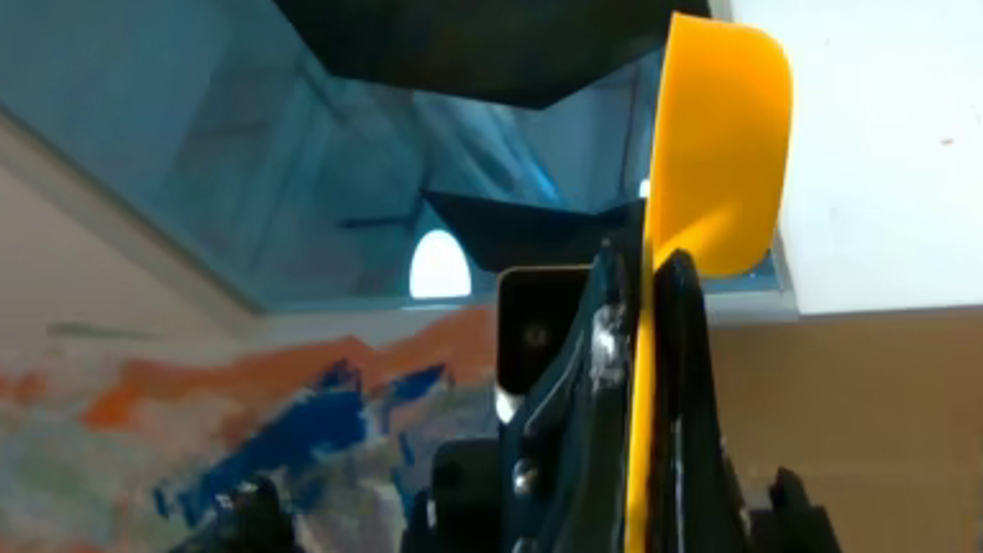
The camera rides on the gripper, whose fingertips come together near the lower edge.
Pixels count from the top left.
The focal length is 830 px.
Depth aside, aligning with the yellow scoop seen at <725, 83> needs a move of 2.3 centimeters to the right and 2.8 centimeters up.
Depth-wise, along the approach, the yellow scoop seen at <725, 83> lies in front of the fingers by 9.8 centimeters.
